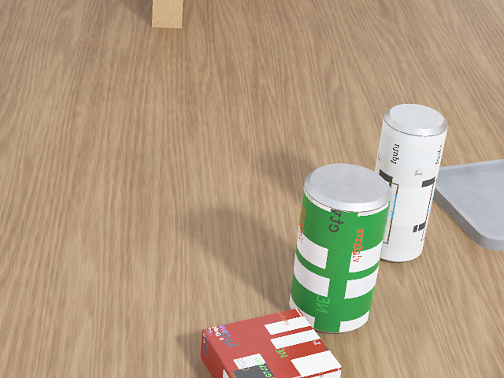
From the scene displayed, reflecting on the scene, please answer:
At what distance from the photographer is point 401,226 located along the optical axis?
2.789 feet

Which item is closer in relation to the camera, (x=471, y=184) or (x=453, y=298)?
(x=453, y=298)

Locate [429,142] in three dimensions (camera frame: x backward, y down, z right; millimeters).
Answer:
(-809, -38, 144)

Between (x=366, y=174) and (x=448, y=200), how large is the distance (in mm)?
217

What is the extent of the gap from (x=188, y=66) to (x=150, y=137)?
184 mm

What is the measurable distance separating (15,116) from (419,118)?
44.9 centimetres

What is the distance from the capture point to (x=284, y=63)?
1.219 meters

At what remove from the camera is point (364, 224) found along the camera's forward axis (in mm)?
729

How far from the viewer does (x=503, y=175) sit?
1.019 meters

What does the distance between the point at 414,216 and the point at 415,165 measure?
0.051 meters

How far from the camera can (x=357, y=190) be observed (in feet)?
2.421

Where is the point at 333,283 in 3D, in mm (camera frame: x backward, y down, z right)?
(-756, 72, 62)

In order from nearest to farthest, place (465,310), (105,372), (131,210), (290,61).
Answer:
(105,372) < (465,310) < (131,210) < (290,61)

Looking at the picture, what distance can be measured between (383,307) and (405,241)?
2.75 inches

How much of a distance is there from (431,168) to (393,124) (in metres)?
0.050

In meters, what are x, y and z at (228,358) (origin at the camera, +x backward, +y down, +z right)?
(-0.709, 0.121, -0.017)

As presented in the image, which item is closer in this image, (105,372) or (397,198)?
(105,372)

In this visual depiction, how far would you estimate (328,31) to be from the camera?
1.316 m

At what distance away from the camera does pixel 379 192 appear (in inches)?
29.07

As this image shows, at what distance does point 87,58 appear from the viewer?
1186mm

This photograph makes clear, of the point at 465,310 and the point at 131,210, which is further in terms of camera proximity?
the point at 131,210

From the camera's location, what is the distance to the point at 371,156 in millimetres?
1037

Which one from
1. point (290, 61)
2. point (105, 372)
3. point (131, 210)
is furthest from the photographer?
point (290, 61)
